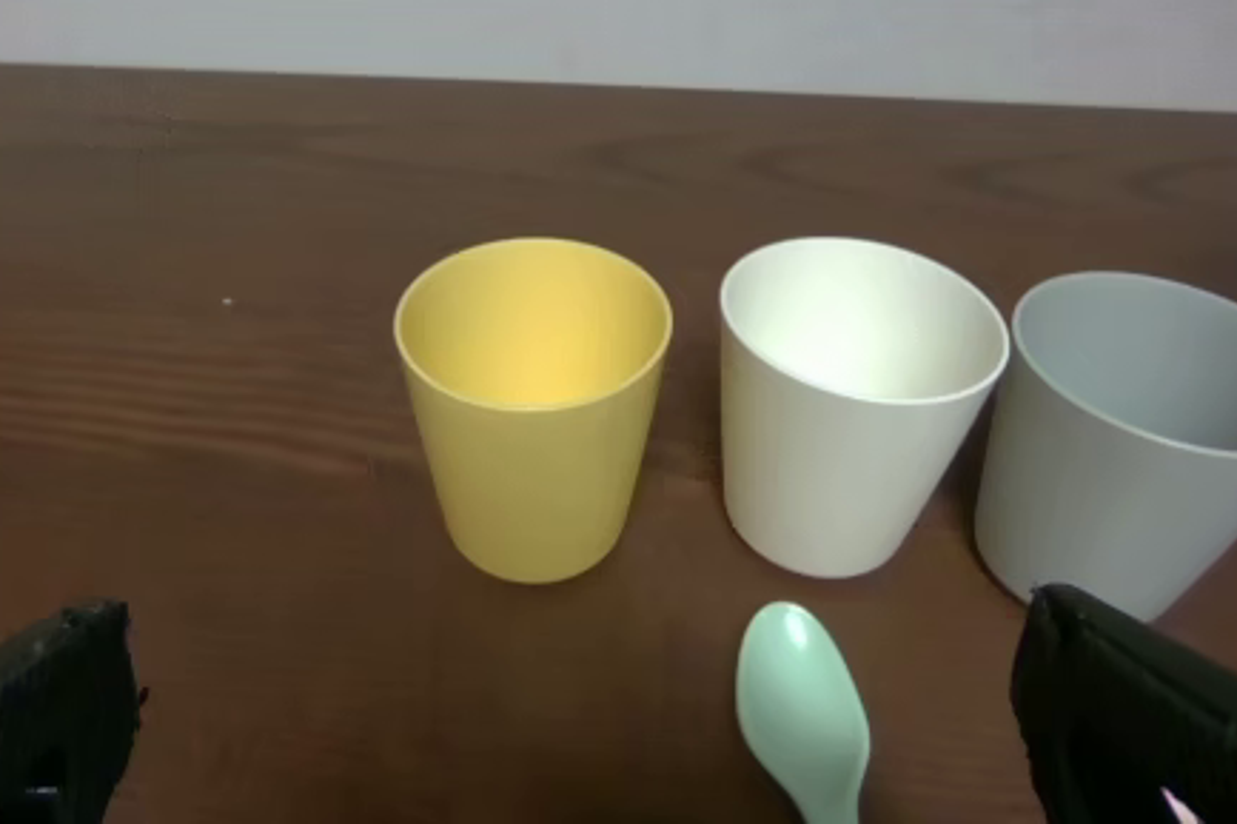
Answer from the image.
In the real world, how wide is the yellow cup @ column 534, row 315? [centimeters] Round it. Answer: Approx. 7 centimeters
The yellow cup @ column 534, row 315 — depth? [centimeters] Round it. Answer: Approx. 29 centimeters
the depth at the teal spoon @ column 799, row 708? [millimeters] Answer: Approx. 239 millimeters
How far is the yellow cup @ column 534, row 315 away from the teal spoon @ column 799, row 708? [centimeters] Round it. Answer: Approx. 13 centimeters
